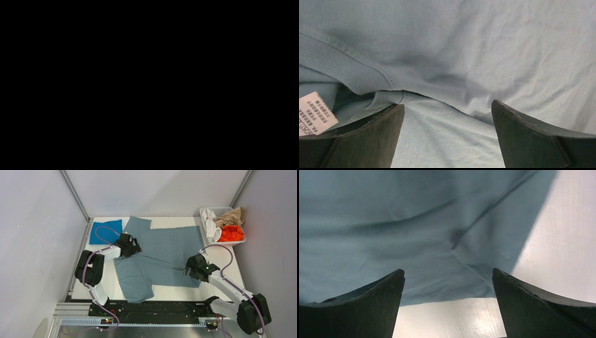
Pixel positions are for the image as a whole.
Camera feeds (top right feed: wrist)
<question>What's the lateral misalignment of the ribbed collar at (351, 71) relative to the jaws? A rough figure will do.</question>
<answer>8 cm to the left.</answer>
